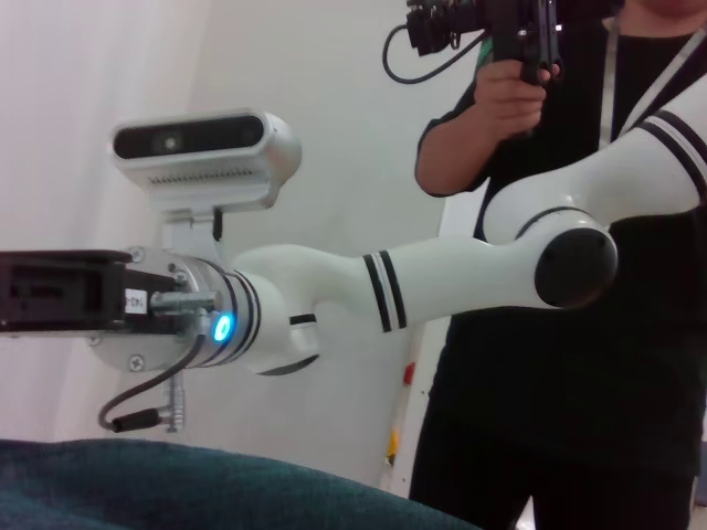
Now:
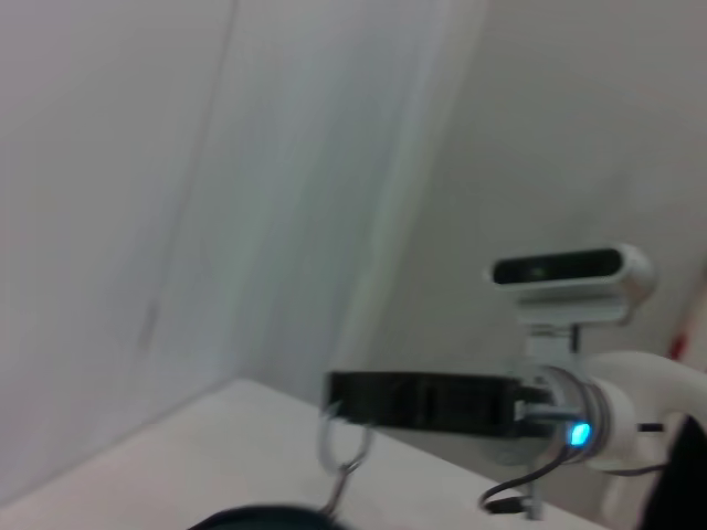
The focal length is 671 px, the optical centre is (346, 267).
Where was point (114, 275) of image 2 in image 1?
out of view
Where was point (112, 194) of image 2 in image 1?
out of view
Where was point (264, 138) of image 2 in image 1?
out of view
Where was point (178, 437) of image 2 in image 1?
out of view
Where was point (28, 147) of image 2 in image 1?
out of view
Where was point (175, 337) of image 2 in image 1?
out of view
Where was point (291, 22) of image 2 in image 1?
out of view
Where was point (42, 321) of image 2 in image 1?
out of view
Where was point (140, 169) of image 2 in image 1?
out of view
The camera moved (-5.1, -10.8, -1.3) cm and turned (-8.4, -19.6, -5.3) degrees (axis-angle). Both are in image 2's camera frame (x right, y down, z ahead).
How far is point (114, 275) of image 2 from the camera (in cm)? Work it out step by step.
Match in image 1: out of view, so can't triangulate
Depth by eye: about 52.3 cm
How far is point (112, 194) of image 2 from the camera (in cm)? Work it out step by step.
Match in image 1: out of view, so can't triangulate
Depth by eye: about 48.2 cm
